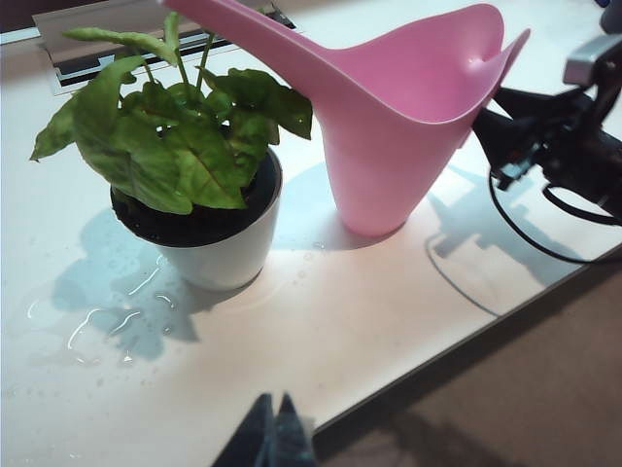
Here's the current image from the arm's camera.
> Is the watering can leftward or rightward of the gripper?
right
> State whether the potted plant appears left or right of the gripper.
left
> How far forward, along the gripper's axis, is the potted plant from the tips of the jaws? In centimeters, please. Round it. Just the number.
18
> Tool tip moves 80 cm along its heading. Still short of the watering can afterwards?
no
